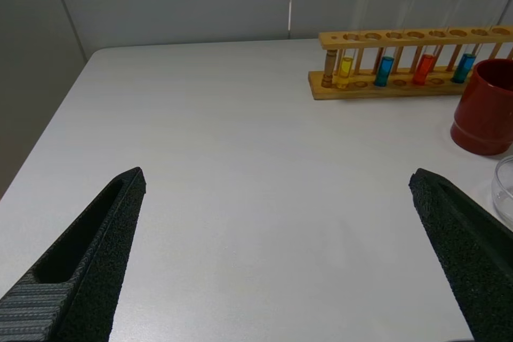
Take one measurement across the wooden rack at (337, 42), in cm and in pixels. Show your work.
Real span ≈ 9.1 cm
Edges: (450, 30), (452, 94)
Apparent span = √((452 - 450)² + (94 - 30)²) = 64 px
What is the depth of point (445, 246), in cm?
10.4
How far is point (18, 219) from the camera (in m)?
0.377
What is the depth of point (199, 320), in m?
0.294
